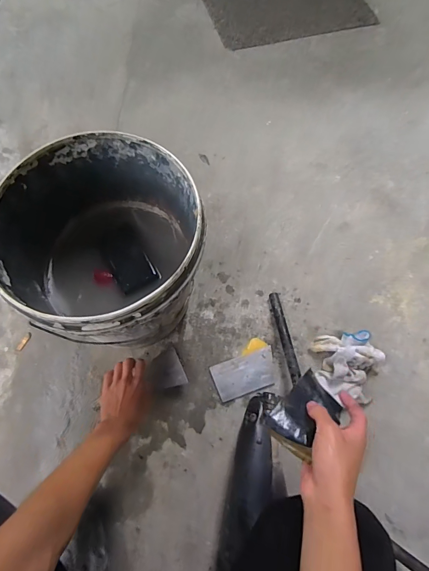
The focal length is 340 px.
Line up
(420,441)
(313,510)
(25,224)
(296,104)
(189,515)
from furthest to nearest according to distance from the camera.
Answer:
(296,104), (420,441), (189,515), (25,224), (313,510)

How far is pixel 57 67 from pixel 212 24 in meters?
0.520

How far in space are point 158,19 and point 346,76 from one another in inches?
25.06

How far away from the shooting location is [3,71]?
0.937 meters

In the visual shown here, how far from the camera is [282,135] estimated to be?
96.3cm

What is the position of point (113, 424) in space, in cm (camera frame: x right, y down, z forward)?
(-16.4, 22.0, 56.0)

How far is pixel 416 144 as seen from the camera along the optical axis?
99.8 centimetres

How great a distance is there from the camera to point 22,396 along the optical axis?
0.728m

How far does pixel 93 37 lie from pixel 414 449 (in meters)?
1.399

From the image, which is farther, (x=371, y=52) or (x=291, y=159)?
(x=371, y=52)

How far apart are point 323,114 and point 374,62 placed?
0.297 metres

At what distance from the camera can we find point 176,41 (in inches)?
40.88

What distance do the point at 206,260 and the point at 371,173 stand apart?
0.526 m

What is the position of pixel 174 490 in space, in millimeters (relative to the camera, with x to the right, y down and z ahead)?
(-81, 391, 695)

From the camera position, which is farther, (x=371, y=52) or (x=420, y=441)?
(x=371, y=52)

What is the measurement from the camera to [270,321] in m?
0.810

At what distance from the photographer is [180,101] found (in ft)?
3.179

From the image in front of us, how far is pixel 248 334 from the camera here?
0.796m

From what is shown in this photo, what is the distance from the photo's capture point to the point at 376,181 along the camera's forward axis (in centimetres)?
95.0

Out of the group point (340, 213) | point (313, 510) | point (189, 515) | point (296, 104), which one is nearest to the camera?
point (313, 510)

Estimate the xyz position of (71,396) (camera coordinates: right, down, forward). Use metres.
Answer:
(-0.307, 0.233, 0.734)

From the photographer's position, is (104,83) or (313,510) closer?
(313,510)

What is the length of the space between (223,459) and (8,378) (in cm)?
48.5
